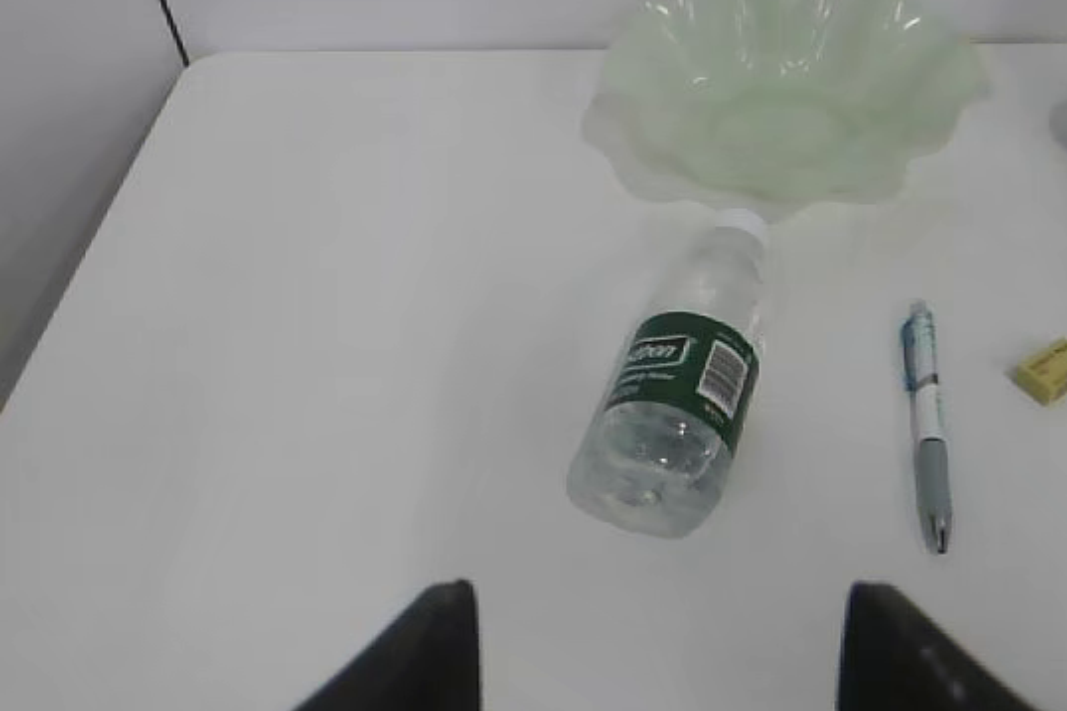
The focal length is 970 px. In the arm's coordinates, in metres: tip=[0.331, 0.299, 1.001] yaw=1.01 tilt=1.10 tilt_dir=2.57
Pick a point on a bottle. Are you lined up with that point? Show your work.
Bottle: at (676, 408)
Where the gripper would land if it went straight down: below the image
Gap right in the image ≈ 0.017 m
Gap up in the image ≈ 0.190 m
Image right, in the arm's axes = (cos(yaw), sin(yaw)) = (cos(1.01), sin(1.01)) = (0.532, 0.847)
Image up, in the arm's axes = (-sin(yaw), cos(yaw)) = (-0.847, 0.532)
Move = gap right · image right + gap up · image up = 0.017 · (0.532, 0.847) + 0.190 · (-0.847, 0.532) = (-0.152, 0.115) m
Goal = tip + move = (0.331, 0.299) + (-0.152, 0.115) = (0.179, 0.414) m
Length of the move = √((-0.152)² + 0.115²) = 0.191 m
Lined up (within 0.02 m)? 0.191 ≥ 0.02, so no
